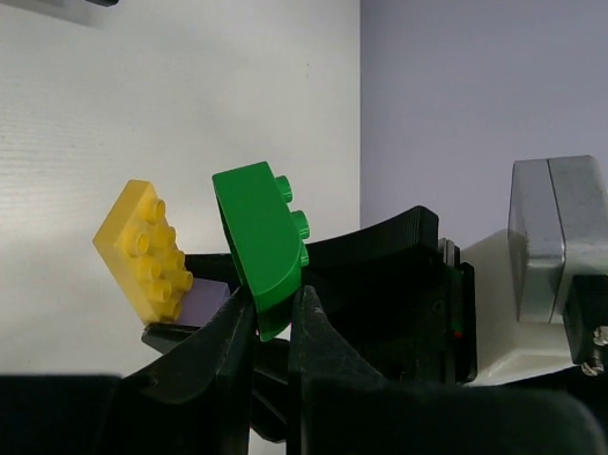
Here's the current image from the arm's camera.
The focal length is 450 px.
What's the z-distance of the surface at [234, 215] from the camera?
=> 13.3 centimeters.
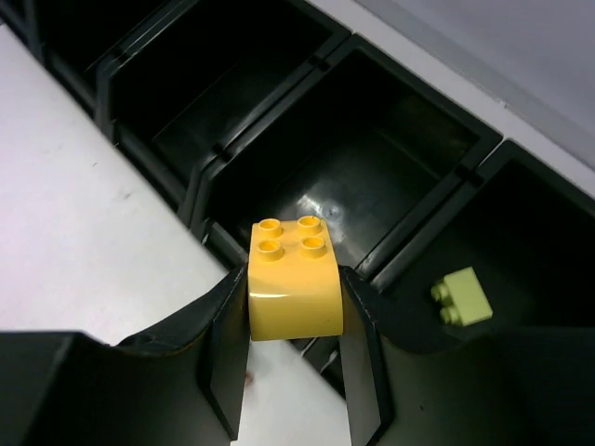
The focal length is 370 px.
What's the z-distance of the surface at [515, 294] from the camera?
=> 25.7 centimeters.
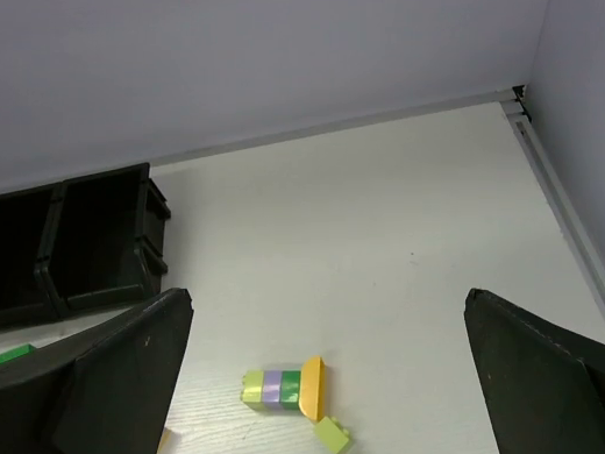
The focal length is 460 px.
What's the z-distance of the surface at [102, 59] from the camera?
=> 59.4 centimeters.
